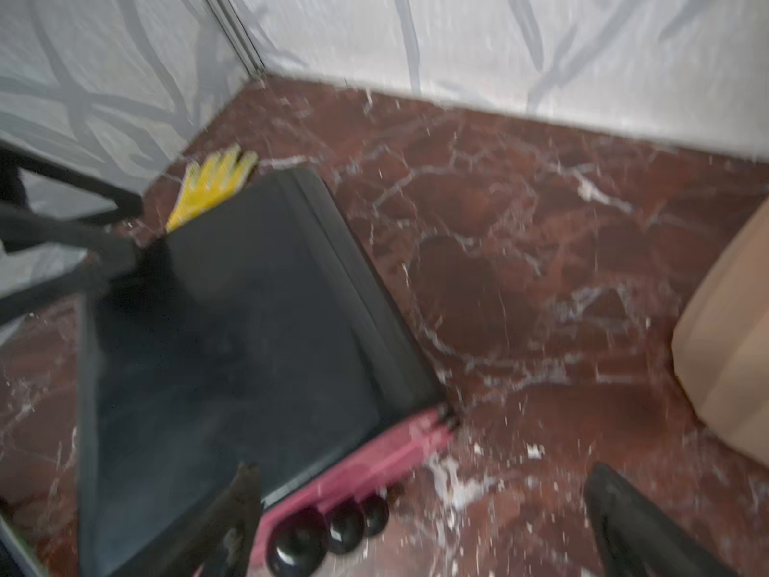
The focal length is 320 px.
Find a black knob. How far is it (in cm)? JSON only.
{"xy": [297, 545], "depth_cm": 15.5}
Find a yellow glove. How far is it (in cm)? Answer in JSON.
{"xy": [211, 183], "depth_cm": 52.3}
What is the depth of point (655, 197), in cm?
38.1
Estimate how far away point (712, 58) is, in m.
0.362
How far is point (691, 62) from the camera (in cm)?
37.3
